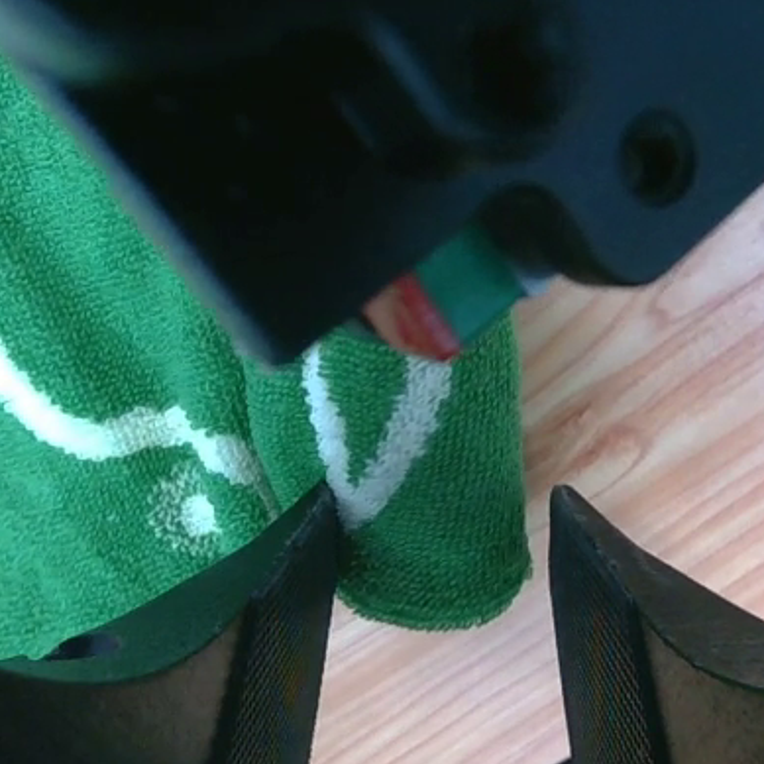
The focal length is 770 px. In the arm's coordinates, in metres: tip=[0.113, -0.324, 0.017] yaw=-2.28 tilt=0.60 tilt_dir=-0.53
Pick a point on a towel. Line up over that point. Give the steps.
Towel: at (46, 436)
Where the gripper would land: (443, 513)
Error right in the image ≈ -0.075 m
Error up in the image ≈ 0.015 m
Image right, in the arm's axes = (cos(yaw), sin(yaw)) = (cos(-2.28), sin(-2.28)) = (-0.651, -0.759)
Image up, in the arm's axes = (-sin(yaw), cos(yaw)) = (0.759, -0.651)
Move = error right × image right + error up × image up = -0.075 × (-0.651, -0.759) + 0.015 × (0.759, -0.651) = (0.060, 0.047) m
Goal = tip + move = (0.113, -0.324) + (0.060, 0.047) = (0.173, -0.277) m
Distance to move = √(0.060² + 0.047²) = 0.076 m
Lined up before the move (within 0.02 m)? 0.076 ≥ 0.02, so no
